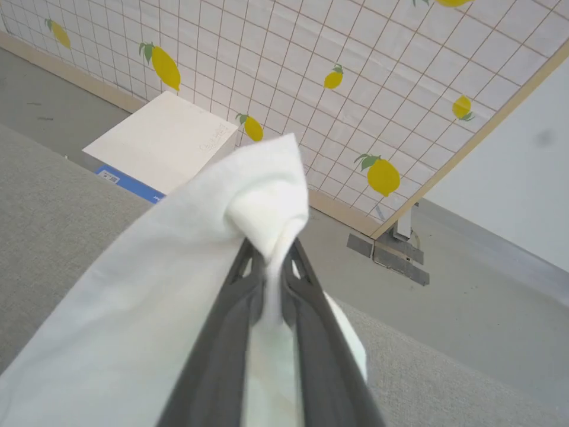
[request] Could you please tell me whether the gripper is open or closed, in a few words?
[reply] Closed, pinching white fabric.
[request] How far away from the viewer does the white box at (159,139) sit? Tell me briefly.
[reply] The white box at (159,139) sits about 25.2 inches away.
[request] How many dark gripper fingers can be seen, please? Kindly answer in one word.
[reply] Two
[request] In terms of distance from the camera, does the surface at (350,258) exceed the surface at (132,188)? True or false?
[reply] true
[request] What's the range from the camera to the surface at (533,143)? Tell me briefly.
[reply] Maybe 28.3 inches.
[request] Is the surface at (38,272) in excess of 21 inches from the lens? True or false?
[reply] false
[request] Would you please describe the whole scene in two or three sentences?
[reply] A dark gripper is holding up a piece of white fabric above a grey surface. Behind it is a white panel with a grid pattern and yellow lemons, edged with a beige strip. A white box-like object with a blue part sits in front of the panel.
